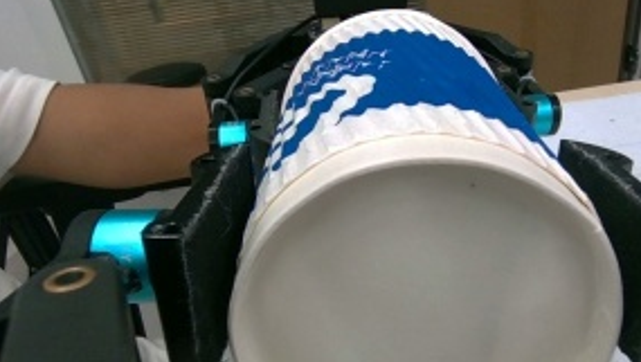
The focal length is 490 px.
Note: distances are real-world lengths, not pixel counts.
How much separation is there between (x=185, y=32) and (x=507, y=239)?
249.2 cm

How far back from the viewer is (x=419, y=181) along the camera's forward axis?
2.60 inches

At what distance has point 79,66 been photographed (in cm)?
230.9

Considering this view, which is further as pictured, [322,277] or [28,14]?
[28,14]

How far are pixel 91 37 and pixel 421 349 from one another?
2.62m

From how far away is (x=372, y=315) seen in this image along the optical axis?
7.6cm

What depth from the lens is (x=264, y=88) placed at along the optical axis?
18.5 centimetres

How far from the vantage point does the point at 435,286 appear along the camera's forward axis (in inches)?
2.84

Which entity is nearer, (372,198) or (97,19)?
(372,198)

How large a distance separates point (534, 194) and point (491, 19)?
6.396 ft

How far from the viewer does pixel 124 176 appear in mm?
422

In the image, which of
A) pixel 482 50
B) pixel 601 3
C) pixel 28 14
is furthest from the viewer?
pixel 28 14

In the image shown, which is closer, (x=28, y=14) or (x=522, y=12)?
(x=522, y=12)

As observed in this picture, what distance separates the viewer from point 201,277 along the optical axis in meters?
0.08

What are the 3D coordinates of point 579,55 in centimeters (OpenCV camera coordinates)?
(99.8, -48.7, 181.5)

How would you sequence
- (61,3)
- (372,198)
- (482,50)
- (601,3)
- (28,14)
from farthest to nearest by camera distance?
(61,3), (28,14), (601,3), (482,50), (372,198)

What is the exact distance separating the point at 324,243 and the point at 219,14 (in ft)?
7.99

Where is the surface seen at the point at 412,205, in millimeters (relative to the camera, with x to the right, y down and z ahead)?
(13, 3, 68)

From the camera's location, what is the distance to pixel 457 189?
0.07 meters

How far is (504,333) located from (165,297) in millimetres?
54

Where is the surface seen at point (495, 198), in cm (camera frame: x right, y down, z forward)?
(2.5, 0.3, 6.6)

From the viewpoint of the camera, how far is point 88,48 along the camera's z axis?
7.850 ft

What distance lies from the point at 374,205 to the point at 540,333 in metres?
0.04
